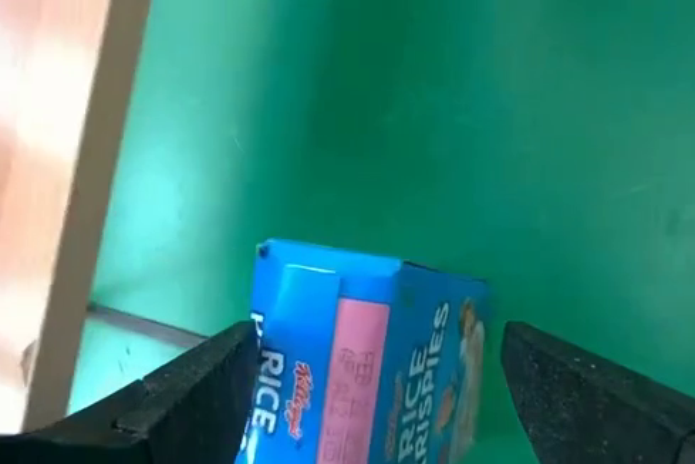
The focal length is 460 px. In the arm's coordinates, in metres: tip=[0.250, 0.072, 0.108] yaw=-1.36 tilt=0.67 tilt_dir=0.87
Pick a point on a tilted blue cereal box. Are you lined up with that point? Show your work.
Tilted blue cereal box: at (370, 377)
Going straight down, the gripper lands at: (382, 341)
Error right in the picture ≈ 0.001 m
Error up in the picture ≈ -0.008 m
Picture right, in the arm's axes = (cos(yaw), sin(yaw)) = (cos(-1.36), sin(-1.36)) = (0.209, -0.978)
Picture up, in the arm's axes = (-sin(yaw), cos(yaw)) = (0.978, 0.209)
Move = error right · picture right + error up · picture up = 0.001 · (0.209, -0.978) + (-0.008) · (0.978, 0.209) = (-0.008, -0.003) m
New position = tip + move = (0.250, 0.072) + (-0.008, -0.003) = (0.242, 0.069) m
Distance to move = √((-0.008)² + (-0.003)²) = 0.009 m
Lined up (within 0.02 m)? 0.009 < 0.02, so yes
